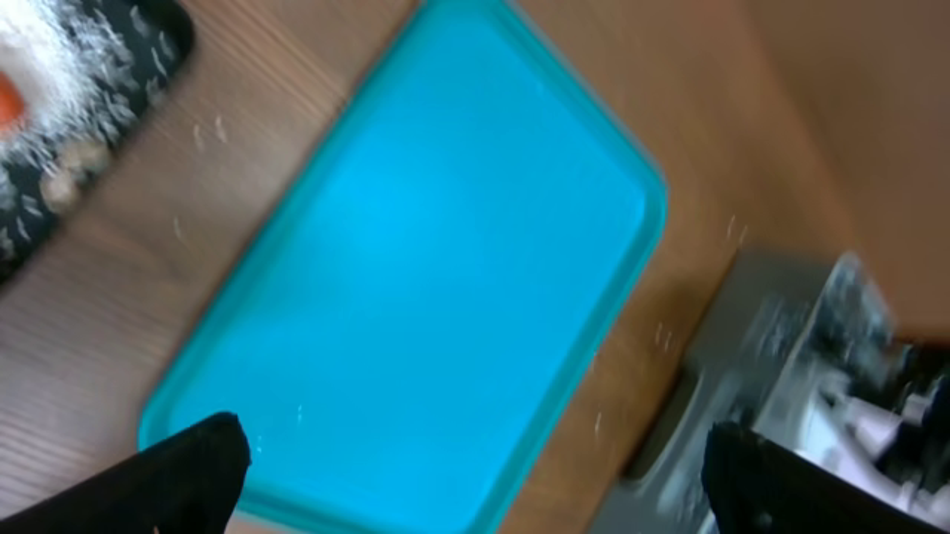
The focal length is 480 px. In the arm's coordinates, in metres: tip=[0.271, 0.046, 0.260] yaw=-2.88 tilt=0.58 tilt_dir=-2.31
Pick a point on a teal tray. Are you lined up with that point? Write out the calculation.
Teal tray: pixel (404, 327)
Spot straight below the gripper: (282, 262)
Gap right in the image: about 0.087 m
Gap up in the image: about -0.057 m
Image right, in the arm's axes = (cos(yaw), sin(yaw)) = (cos(-2.88), sin(-2.88)) = (-0.966, -0.259)
Image up, in the arm's axes = (-sin(yaw), cos(yaw)) = (0.259, -0.966)
Move = gap right * image right + gap up * image up = 0.087 * (-0.966, -0.259) + (-0.057) * (0.259, -0.966) = (-0.099, 0.033) m
New position = tip + move = (0.271, 0.046) + (-0.099, 0.033) = (0.172, 0.079) m
Length of the move = sqrt((-0.099)^2 + 0.033^2) = 0.104 m
Lined up (within 0.02 m)? 0.104 >= 0.02, so no
